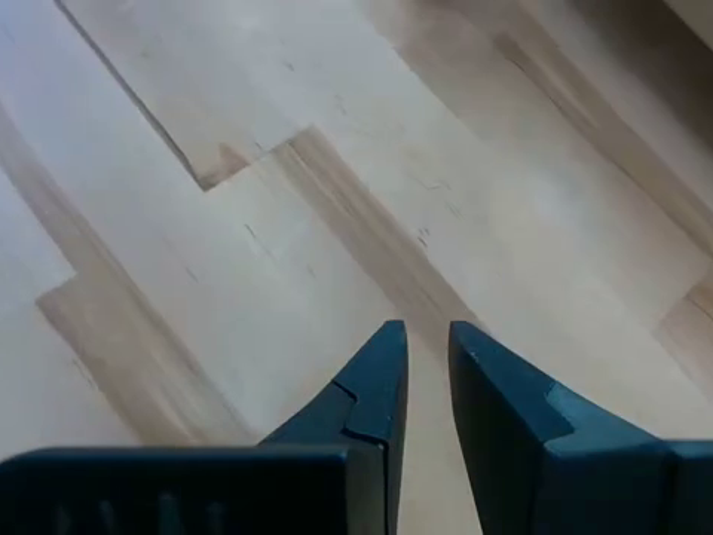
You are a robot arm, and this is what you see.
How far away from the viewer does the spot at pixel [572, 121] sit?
roughly 17.9 centimetres
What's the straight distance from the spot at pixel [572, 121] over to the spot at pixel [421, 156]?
roughly 6.2 centimetres
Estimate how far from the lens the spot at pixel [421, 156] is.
roughly 17.0 centimetres
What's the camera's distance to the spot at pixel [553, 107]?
roughly 18.0 centimetres
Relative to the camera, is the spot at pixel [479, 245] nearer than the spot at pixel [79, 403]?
no
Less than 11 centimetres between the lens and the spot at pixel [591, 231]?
no
